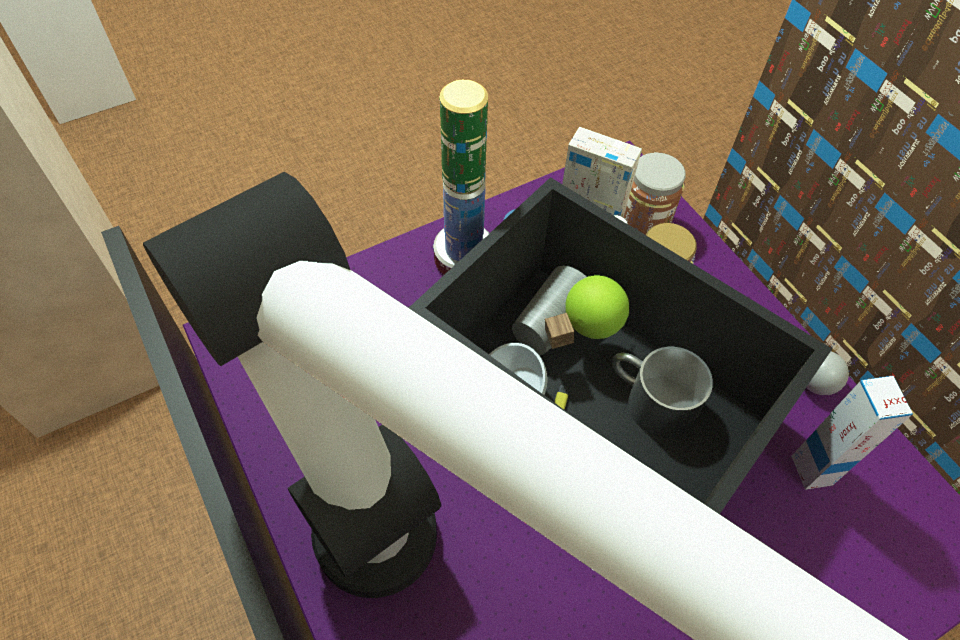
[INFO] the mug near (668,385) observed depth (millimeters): 975
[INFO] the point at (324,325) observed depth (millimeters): 527
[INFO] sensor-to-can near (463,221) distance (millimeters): 965
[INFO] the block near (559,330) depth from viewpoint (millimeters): 913
